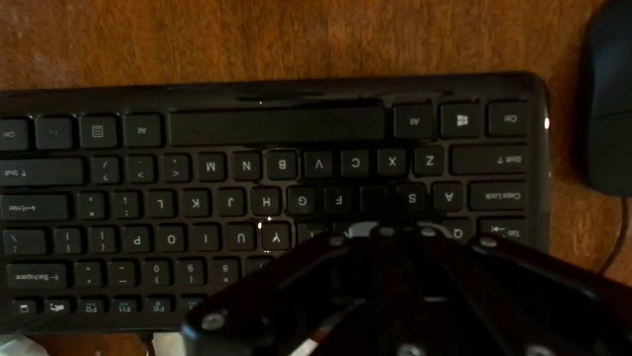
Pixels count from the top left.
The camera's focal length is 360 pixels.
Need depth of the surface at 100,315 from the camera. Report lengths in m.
0.203 meters
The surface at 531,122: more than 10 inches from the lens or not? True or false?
false
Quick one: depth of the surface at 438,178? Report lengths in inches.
7.4 inches
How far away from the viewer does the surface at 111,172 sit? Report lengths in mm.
192 millimeters
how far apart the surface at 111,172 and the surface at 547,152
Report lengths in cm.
22.8 centimeters
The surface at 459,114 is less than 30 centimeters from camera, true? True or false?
true
